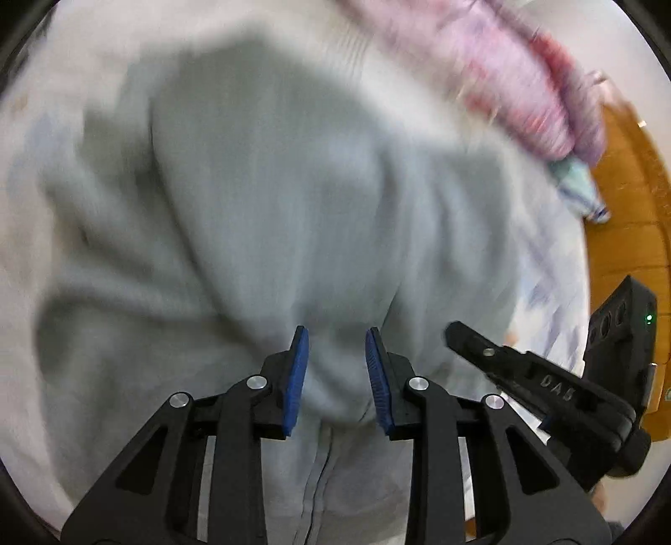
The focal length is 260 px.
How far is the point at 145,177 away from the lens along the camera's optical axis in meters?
0.13

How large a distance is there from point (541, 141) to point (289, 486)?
2.364 ft

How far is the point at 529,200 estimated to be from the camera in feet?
1.39

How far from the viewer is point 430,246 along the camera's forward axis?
235mm

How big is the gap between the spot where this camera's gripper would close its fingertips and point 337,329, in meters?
0.04

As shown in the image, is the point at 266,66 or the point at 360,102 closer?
the point at 266,66

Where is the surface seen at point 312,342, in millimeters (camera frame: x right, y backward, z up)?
(-17, -166, -48)

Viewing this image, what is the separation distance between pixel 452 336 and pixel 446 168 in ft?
0.69

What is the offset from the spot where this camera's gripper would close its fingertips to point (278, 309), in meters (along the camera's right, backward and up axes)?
(-0.038, -0.029, 0.010)

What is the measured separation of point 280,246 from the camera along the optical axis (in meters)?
0.17

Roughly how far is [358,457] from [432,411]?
0.15 metres

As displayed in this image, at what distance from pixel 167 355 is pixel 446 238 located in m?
0.26

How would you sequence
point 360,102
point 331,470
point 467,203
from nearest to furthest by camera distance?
point 331,470, point 360,102, point 467,203

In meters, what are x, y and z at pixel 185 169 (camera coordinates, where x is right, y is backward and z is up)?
(-0.102, -0.141, 0.067)

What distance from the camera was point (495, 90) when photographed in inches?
12.19

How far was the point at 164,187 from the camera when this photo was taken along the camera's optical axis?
0.13 metres

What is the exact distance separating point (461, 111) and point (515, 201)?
186 mm

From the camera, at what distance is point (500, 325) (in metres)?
0.28

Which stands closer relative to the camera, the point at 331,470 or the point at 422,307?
the point at 331,470

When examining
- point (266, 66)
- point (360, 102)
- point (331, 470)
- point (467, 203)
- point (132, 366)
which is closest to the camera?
point (132, 366)

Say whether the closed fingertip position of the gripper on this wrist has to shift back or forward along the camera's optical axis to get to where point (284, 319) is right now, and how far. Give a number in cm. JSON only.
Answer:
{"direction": "forward", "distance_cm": 3.0}

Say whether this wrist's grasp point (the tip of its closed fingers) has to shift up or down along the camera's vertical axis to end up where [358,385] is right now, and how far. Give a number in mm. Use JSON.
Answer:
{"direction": "down", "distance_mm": 50}

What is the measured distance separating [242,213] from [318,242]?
2.24 inches

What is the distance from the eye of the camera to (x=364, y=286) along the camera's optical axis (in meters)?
0.19

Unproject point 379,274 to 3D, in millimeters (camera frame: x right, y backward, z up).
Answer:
(32, -199, -3)

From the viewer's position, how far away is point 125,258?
0.387 ft

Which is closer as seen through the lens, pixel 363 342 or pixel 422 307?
pixel 363 342
